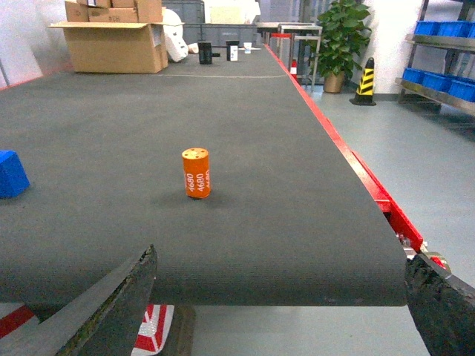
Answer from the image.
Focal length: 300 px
The estimated width of the orange cap is 42 mm.
Lengthwise, the orange cap comes in at around 89 mm.
Going straight from the orange cap at (195, 157) to the blue block at (13, 179) covers 335 mm.
